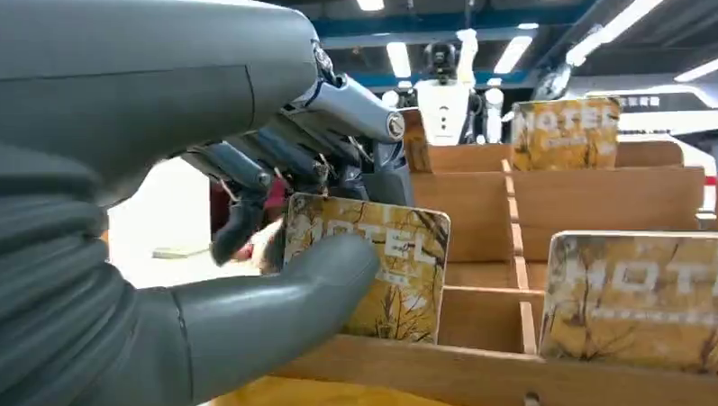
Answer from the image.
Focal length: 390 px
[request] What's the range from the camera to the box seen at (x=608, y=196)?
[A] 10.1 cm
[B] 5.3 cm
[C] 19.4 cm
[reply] C
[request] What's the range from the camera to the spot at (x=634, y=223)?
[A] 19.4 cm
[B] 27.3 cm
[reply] A
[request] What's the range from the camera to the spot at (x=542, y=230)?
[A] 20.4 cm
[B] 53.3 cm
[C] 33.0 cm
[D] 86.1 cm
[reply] A
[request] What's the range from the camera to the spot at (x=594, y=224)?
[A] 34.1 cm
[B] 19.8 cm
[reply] B
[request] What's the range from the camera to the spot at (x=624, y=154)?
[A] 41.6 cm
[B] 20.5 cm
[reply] B
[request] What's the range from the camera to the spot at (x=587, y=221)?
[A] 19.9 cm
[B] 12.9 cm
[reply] A
